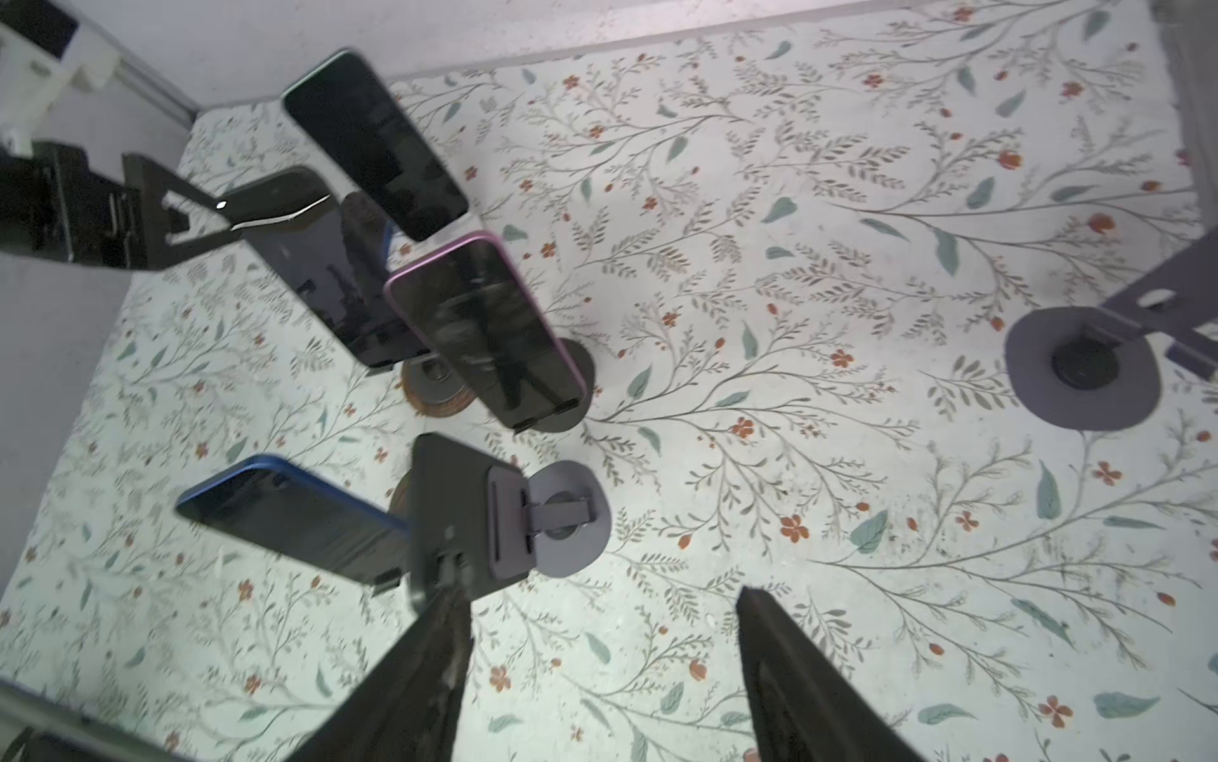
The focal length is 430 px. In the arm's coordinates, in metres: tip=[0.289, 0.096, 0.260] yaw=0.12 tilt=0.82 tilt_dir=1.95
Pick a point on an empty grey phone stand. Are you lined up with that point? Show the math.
Empty grey phone stand: pixel (521, 521)
Going straight down, the gripper lands at: (687, 544)
Error right in the picture ≈ -0.097 m
Error up in the picture ≈ 0.017 m
Picture right, in the arm's axes = (cos(yaw), sin(yaw)) = (cos(0.12), sin(0.12)) = (0.993, 0.120)
Picture up, in the arm's axes = (-sin(yaw), cos(yaw)) = (-0.120, 0.993)
Move = error right × picture right + error up × picture up = -0.097 × (0.993, 0.120) + 0.017 × (-0.120, 0.993) = (-0.098, 0.005) m
Target = tip + move = (0.289, 0.096) + (-0.098, 0.005) = (0.191, 0.101) m
Distance to move = √((-0.098)² + 0.005²) = 0.098 m
Lined up (within 0.02 m)? 0.098 ≥ 0.02, so no
